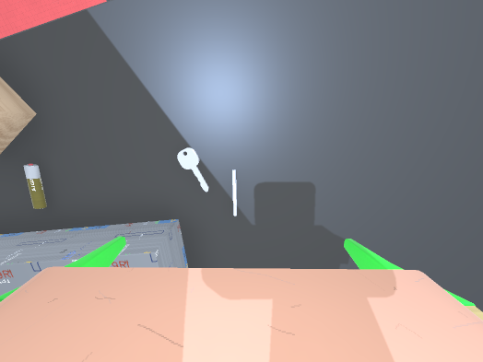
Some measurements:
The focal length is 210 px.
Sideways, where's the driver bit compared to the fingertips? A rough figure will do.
My estimate is 2 millimetres to the left.
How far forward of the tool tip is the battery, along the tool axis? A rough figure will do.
111 millimetres in the pointing direction.
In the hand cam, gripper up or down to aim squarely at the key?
Move the hand up.
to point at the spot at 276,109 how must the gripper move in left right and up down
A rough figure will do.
Roughly 37 millimetres to the right and 68 millimetres up.
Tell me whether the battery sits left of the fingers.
Yes.
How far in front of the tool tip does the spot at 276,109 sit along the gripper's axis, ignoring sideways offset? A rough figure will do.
Approx. 119 millimetres.
